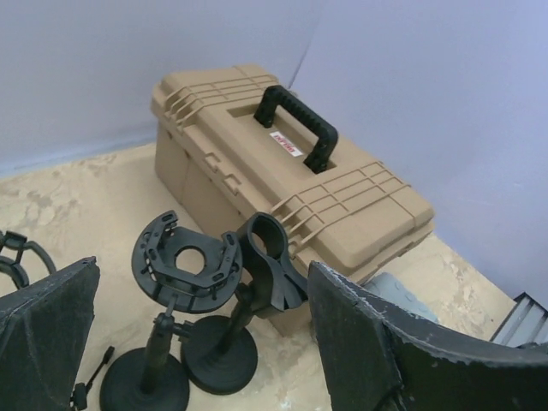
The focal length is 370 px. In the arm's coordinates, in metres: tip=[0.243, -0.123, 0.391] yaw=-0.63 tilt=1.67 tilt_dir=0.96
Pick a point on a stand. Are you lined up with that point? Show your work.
Stand: pixel (218, 354)
Spot straight below the gripper: below the picture
Gap right in the picture ~ 0.078 m
Gap up in the picture ~ 0.140 m
Picture right, in the arm's axes = (cos(yaw), sin(yaw)) = (cos(-0.63), sin(-0.63)) = (0.808, -0.589)
Picture up, in the arm's axes = (-sin(yaw), cos(yaw)) = (0.589, 0.808)
Move = gap right * picture right + gap up * picture up = 0.078 * (0.808, -0.589) + 0.140 * (0.589, 0.808) = (0.145, 0.067) m
Target = tip + move = (0.243, -0.123) + (0.145, 0.067) = (0.388, -0.056) m
Length of the move = sqrt(0.145**2 + 0.067**2) = 0.160 m
Lined up (within 0.02 m)? 0.160 >= 0.02, so no
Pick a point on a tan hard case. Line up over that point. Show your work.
Tan hard case: pixel (352, 213)
Spot straight below the gripper: below the picture
Gap right in the picture ~ 0.205 m
Gap up in the picture ~ 0.237 m
Picture right, in the arm's axes = (cos(yaw), sin(yaw)) = (cos(-0.63), sin(-0.63)) = (0.808, -0.589)
Picture up, in the arm's axes = (-sin(yaw), cos(yaw)) = (0.589, 0.808)
Move = gap right * picture right + gap up * picture up = 0.205 * (0.808, -0.589) + 0.237 * (0.589, 0.808) = (0.305, 0.071) m
Target = tip + move = (0.243, -0.123) + (0.305, 0.071) = (0.548, -0.052) m
Length of the move = sqrt(0.305**2 + 0.071**2) = 0.313 m
Lined up before moving (within 0.02 m)? 0.313 >= 0.02, so no
